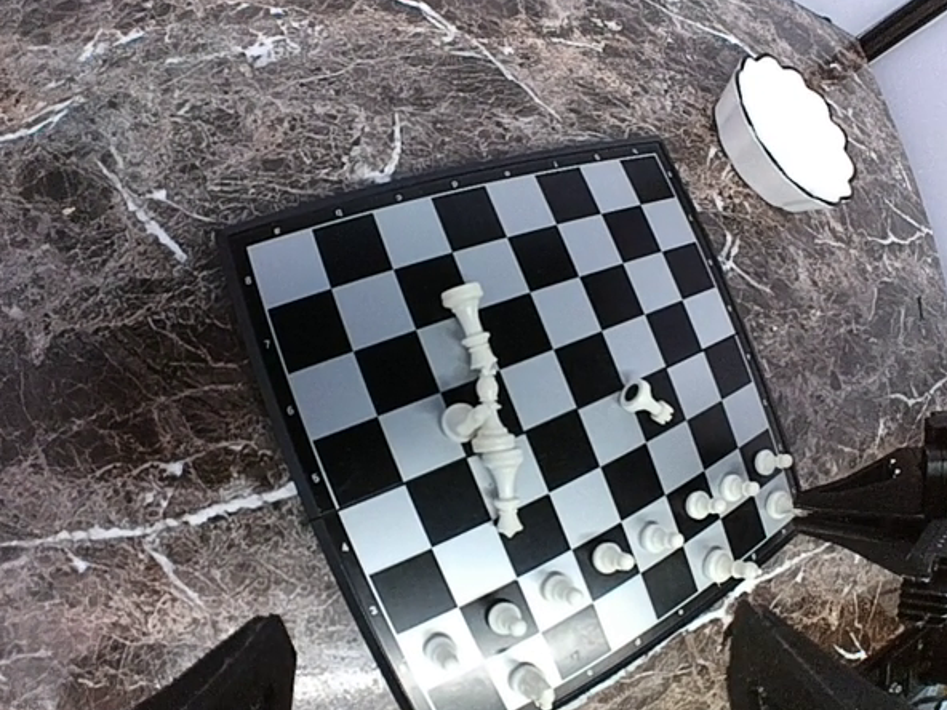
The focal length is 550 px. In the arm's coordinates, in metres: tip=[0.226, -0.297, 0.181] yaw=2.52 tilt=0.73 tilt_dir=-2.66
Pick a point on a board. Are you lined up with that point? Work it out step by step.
Board: pixel (581, 240)
Going straight down, the gripper lands at: (380, 552)
Offset right in the picture ≈ 0.106 m
Offset up in the picture ≈ 0.161 m
Picture right, in the arm's axes = (cos(yaw), sin(yaw)) = (cos(2.52), sin(2.52)) = (-0.813, 0.582)
Picture up, in the arm's axes = (-sin(yaw), cos(yaw)) = (-0.582, -0.813)
Move = offset right × picture right + offset up × picture up = 0.106 × (-0.813, 0.582) + 0.161 × (-0.582, -0.813) = (-0.180, -0.069) m
Target = tip + move = (0.226, -0.297) + (-0.180, -0.069) = (0.046, -0.366) m
Distance to move = √((-0.180)² + (-0.069)²) = 0.193 m
Lined up (within 0.02 m)? 0.193 ≥ 0.02, so no
